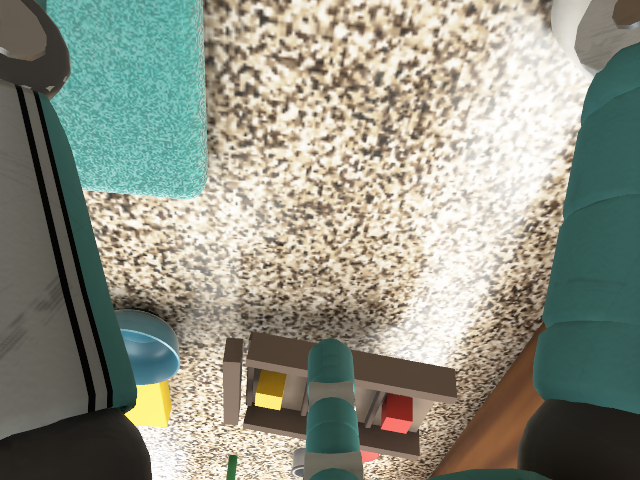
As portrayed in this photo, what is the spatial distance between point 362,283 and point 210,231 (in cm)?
18.1

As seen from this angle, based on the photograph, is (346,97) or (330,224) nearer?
(346,97)

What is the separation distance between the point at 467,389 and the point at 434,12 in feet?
1.833

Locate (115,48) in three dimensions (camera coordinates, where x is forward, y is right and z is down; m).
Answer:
(0.336, -0.137, -0.128)

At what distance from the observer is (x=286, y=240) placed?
52.5 centimetres

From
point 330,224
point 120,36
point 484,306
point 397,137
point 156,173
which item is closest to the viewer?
point 120,36

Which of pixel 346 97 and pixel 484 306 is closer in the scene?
pixel 346 97

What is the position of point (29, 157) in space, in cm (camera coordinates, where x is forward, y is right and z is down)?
(5.1, -2.9, -0.8)

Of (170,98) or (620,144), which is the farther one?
(170,98)

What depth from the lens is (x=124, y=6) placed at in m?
0.317

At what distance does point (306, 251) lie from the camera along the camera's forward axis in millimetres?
537

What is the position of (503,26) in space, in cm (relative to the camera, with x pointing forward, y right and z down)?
(37.1, 13.6, -15.8)

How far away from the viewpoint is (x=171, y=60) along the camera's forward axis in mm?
342

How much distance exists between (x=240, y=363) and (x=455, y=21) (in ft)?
1.254

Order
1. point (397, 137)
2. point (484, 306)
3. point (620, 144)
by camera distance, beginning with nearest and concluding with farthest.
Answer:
point (620, 144)
point (397, 137)
point (484, 306)

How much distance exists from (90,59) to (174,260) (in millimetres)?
251

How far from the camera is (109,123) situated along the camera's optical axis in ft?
1.232

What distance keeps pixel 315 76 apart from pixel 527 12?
16.2 cm

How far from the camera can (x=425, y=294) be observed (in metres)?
0.589

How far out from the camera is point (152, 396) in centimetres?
68.3

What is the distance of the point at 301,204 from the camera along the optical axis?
491mm

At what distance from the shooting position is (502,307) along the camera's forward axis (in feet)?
1.990

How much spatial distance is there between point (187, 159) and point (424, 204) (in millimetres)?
229
